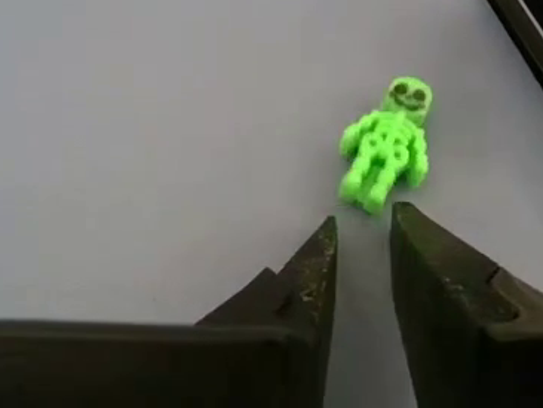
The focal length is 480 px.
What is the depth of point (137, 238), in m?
0.106
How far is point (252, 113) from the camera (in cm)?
12.4
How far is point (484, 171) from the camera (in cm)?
12.1
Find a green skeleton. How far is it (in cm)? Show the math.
Location: (383, 146)
Edge pixels: (342, 142), (426, 147)
Span in pixels = √((426 − 342)² + (147 − 142)²) = 84 px
Real span ≈ 2.0 cm
Depth = focal length × real span / span in pixels = 480 × 2.0 / 84 = 11.4 cm
